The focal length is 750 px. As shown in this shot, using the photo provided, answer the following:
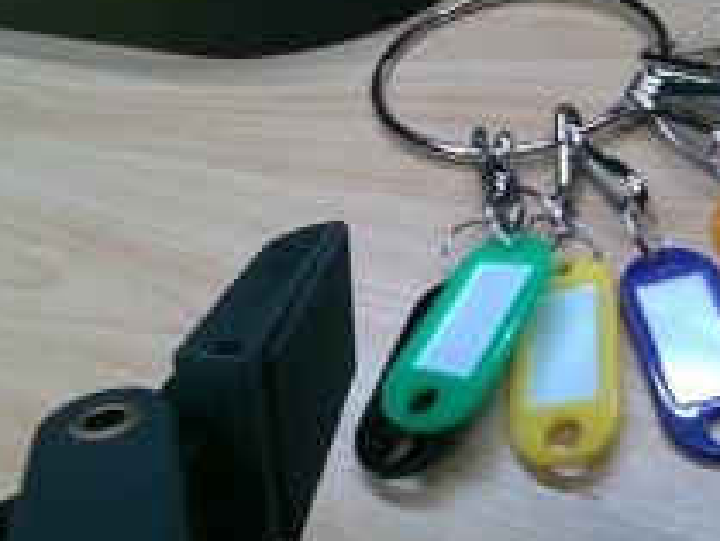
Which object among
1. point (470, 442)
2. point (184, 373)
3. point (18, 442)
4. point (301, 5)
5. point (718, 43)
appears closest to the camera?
point (184, 373)

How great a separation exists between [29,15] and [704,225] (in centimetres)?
24.2

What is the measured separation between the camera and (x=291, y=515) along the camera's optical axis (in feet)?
0.26

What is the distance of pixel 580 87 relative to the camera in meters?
0.20

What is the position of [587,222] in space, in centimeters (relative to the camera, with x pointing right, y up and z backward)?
(5.3, 1.1, -16.7)

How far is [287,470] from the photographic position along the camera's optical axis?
0.253 feet

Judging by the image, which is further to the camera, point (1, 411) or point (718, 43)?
point (718, 43)

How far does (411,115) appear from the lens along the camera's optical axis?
210 mm

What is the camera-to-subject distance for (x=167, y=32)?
0.835 feet

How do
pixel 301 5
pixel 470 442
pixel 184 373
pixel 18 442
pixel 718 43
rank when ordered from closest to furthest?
pixel 184 373
pixel 470 442
pixel 18 442
pixel 718 43
pixel 301 5

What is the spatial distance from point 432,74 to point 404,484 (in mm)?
130

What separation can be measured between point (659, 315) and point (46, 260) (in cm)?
14.9

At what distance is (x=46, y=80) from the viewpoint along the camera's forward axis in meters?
0.27

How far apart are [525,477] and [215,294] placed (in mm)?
85

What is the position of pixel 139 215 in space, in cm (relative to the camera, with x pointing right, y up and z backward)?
(-5.6, 1.4, -20.6)

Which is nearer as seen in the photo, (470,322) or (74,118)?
(470,322)

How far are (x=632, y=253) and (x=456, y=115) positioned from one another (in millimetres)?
70

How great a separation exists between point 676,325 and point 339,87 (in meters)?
0.13

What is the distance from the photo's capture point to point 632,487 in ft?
0.41

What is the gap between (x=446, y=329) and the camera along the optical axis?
5.67 inches

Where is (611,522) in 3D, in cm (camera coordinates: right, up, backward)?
(4.3, -4.3, -12.2)

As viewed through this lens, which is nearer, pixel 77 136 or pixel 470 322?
pixel 470 322

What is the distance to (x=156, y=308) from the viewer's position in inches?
7.16
